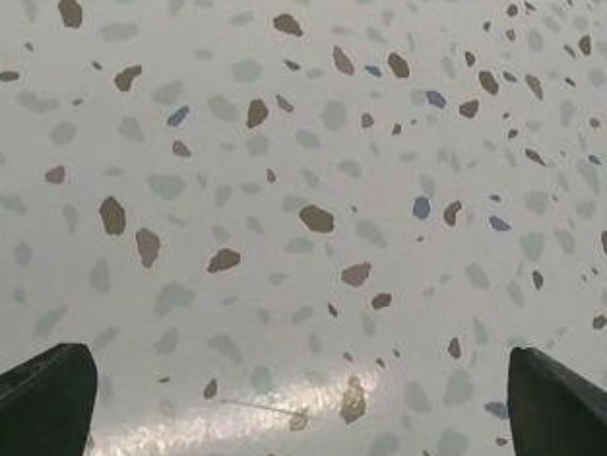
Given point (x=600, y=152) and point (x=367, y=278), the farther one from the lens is point (x=600, y=152).
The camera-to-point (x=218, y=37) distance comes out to 44.7 centimeters.
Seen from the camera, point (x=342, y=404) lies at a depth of 39.5 centimeters.
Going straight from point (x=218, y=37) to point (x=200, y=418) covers 21.8 centimeters.
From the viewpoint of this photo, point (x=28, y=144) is 38.2 centimeters away.
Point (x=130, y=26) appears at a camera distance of 42.8 centimeters.
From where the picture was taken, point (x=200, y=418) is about 36.6 centimeters away.
